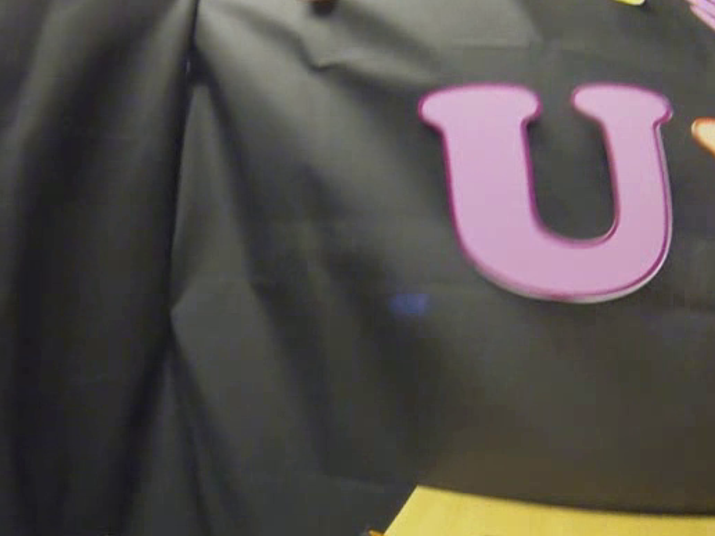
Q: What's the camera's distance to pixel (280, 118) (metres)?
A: 0.629
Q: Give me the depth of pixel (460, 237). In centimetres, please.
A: 55.0
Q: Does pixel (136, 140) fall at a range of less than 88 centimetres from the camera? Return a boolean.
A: true
